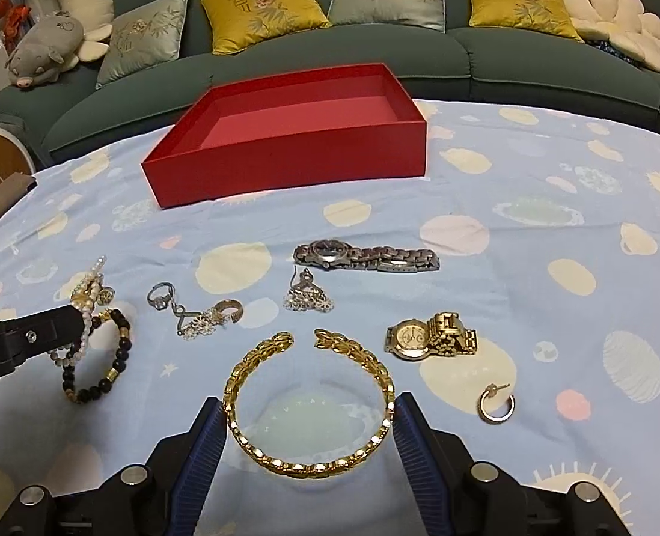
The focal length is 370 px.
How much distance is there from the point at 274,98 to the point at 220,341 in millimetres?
390

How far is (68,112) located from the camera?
1.04m

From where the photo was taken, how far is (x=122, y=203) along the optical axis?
34.7 centimetres

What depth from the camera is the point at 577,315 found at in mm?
178

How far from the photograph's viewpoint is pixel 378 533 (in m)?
0.12

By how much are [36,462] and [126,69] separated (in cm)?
151.5

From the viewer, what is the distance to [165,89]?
0.95 meters

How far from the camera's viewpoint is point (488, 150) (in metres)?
0.33

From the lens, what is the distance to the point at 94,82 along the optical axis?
1206mm

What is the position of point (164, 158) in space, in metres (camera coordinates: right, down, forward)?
(-0.138, -0.095, 0.282)

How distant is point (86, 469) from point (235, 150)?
0.25 m

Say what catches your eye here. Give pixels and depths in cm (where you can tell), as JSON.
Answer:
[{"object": "blue planet-print cloth", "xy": [576, 228], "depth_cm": 23.2}, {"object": "stiff gold bangle", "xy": [312, 396]}, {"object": "curved green sofa", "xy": [486, 51], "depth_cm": 82.6}]

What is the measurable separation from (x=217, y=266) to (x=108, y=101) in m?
1.14

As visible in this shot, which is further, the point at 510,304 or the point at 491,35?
the point at 491,35

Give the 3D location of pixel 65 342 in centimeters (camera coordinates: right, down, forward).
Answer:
(-12.5, 3.3, 14.0)

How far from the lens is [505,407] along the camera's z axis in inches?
5.83

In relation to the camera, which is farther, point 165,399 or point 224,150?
point 224,150

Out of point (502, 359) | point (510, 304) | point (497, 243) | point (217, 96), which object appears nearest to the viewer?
point (502, 359)
